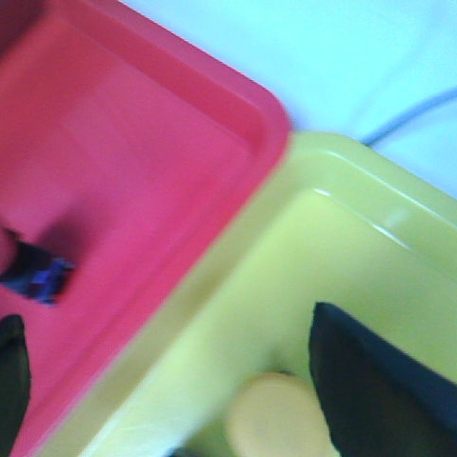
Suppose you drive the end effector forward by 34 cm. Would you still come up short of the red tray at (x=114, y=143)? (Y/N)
N
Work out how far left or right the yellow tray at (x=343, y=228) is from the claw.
For the yellow tray at (x=343, y=228): 9.8 cm to the right.
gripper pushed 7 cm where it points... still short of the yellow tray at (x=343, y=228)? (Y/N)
Y
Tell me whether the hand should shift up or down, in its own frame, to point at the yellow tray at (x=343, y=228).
For pointing at the yellow tray at (x=343, y=228), the required vertical shift in the end effector's frame is down.
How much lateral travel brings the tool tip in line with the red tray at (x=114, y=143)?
Best guess: 3.8 cm to the left.
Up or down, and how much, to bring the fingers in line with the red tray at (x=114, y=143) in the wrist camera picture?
About 0.6 cm up.
